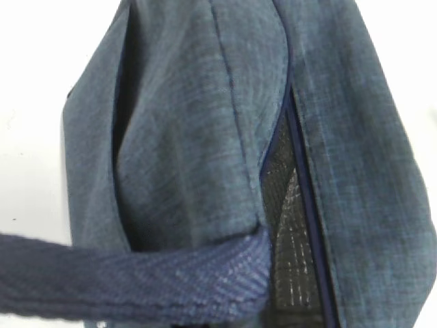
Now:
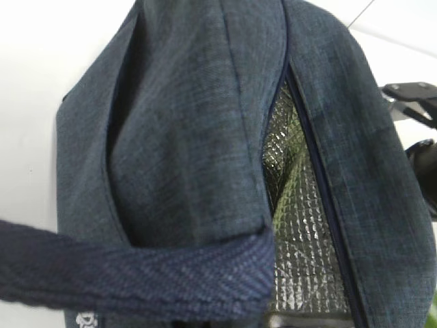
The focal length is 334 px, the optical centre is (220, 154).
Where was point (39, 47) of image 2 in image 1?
[26, 27]
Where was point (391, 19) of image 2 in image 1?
out of view
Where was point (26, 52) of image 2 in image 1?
[14, 32]
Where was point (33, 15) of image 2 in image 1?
out of view
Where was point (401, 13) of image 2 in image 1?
out of view
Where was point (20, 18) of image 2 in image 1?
out of view
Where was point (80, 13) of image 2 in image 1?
out of view
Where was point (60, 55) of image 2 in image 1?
[49, 34]
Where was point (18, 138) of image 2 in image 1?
[12, 120]
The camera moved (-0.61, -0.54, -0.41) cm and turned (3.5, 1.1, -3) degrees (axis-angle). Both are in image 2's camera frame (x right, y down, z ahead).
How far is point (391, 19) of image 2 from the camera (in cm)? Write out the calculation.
Match in image 1: out of view, so can't triangulate
Depth: about 51.2 cm
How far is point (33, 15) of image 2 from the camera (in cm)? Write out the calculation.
Match in image 1: out of view, so can't triangulate
Depth: about 28.9 cm
